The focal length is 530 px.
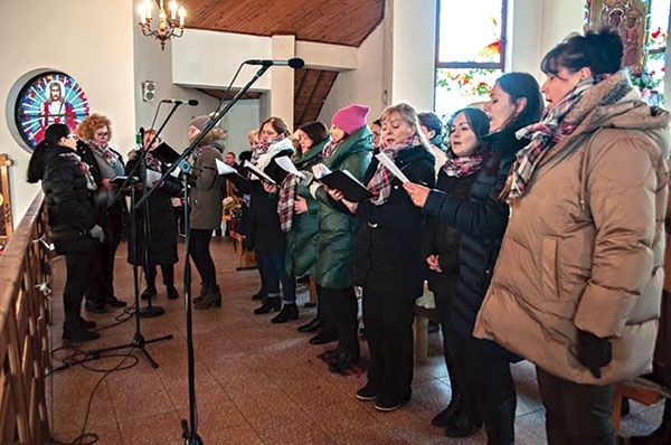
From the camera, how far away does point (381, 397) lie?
2.34 metres

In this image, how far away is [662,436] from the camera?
1960mm

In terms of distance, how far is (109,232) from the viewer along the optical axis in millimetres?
3779

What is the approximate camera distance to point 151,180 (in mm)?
3396

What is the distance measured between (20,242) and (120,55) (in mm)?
4804

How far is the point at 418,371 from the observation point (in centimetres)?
279

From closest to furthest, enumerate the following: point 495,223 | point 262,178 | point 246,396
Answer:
point 495,223, point 246,396, point 262,178

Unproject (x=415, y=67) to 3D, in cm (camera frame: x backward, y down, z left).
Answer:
(-729, -212, -110)

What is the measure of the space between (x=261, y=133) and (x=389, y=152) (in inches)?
61.8

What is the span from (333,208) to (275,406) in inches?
37.3

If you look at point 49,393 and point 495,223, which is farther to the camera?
point 49,393

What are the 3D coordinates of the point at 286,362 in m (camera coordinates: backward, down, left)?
(-2.90, 0.77, 0.27)

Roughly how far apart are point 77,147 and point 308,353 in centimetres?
219

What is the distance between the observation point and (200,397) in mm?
2500

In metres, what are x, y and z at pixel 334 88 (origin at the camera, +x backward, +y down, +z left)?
(-9.70, -2.44, 0.01)

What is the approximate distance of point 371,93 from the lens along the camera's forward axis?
332 inches

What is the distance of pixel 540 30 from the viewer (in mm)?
7316

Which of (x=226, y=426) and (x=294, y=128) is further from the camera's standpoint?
(x=294, y=128)

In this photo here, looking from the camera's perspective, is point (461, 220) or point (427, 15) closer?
point (461, 220)

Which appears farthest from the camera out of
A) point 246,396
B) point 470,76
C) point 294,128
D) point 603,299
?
point 294,128

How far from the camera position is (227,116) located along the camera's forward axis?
10133 mm

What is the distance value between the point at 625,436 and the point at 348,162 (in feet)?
5.37

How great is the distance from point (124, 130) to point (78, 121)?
497 mm
